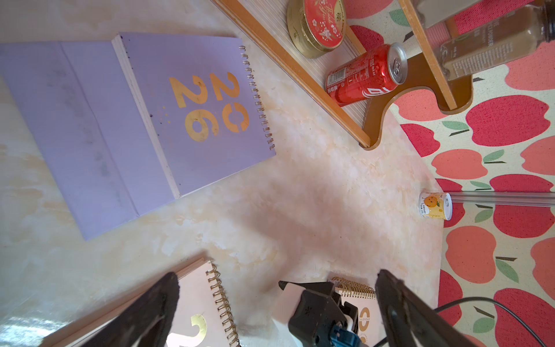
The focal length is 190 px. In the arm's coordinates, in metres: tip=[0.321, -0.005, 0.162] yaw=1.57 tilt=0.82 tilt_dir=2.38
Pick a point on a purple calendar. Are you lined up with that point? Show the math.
Purple calendar: pixel (195, 120)
Spot straight below the gripper: (194, 230)
Gap right in the image ≈ -0.005 m
Gap up in the image ≈ 0.112 m
Image right, in the arm's axes = (cos(yaw), sin(yaw)) = (cos(1.57), sin(1.57)) = (0.001, 1.000)
Image up, in the arm's axes = (-sin(yaw), cos(yaw)) = (-1.000, 0.001)
Move = gap right * image right + gap up * image up = -0.005 * (0.001, 1.000) + 0.112 * (-1.000, 0.001) = (-0.112, -0.005) m
Goal = tip + move = (0.321, -0.005) + (-0.112, -0.005) = (0.209, -0.010) m
Distance to move = sqrt((-0.112)^2 + (-0.005)^2) = 0.112 m
Lined up (within 0.02 m)? 0.112 >= 0.02, so no
